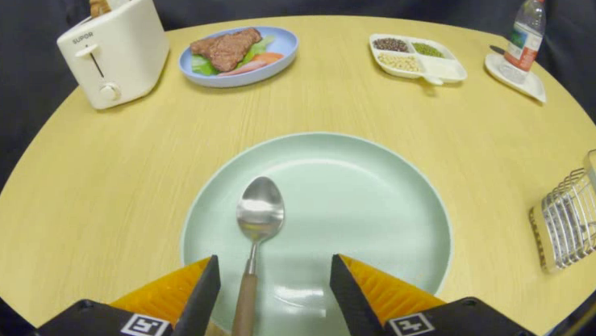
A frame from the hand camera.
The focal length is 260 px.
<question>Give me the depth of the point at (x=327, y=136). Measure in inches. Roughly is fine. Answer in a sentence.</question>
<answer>The point at (x=327, y=136) appears at a camera distance of 10 inches.</answer>
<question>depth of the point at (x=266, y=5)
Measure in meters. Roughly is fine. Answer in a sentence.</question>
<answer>The point at (x=266, y=5) is at a depth of 0.63 meters.</answer>
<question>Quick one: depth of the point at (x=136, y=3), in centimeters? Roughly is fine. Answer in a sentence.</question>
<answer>The point at (x=136, y=3) sits 24 centimeters from the camera.</answer>
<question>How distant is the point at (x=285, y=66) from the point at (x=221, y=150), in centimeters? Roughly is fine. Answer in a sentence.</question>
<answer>The point at (x=285, y=66) lies at a distance from the point at (x=221, y=150) of about 19 centimeters.</answer>
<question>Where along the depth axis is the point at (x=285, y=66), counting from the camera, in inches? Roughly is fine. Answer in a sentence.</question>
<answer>From the lens, the point at (x=285, y=66) is about 14 inches away.</answer>
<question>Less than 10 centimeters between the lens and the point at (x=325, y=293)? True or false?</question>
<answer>false</answer>
